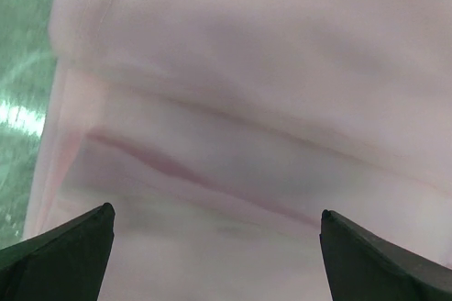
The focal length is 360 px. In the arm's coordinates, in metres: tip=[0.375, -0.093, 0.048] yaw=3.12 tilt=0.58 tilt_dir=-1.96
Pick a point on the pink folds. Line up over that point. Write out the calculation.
Pink folds: at (250, 135)
Spot straight below the gripper: (203, 185)
Gap right in the picture: about 0.023 m
Gap up in the picture: about 0.026 m
Picture right, in the arm's axes = (cos(yaw), sin(yaw)) = (cos(3.12), sin(3.12)) = (-1.000, 0.022)
Picture up, in the arm's axes = (-sin(yaw), cos(yaw)) = (-0.022, -1.000)
Move = gap right * picture right + gap up * picture up = 0.023 * (-1.000, 0.022) + 0.026 * (-0.022, -1.000) = (-0.024, -0.025) m
Target = tip + move = (0.375, -0.093) + (-0.024, -0.025) = (0.351, -0.118) m
Distance to move = sqrt((-0.024)^2 + (-0.025)^2) = 0.035 m
Already lined up (within 0.02 m)? 0.035 >= 0.02, so no
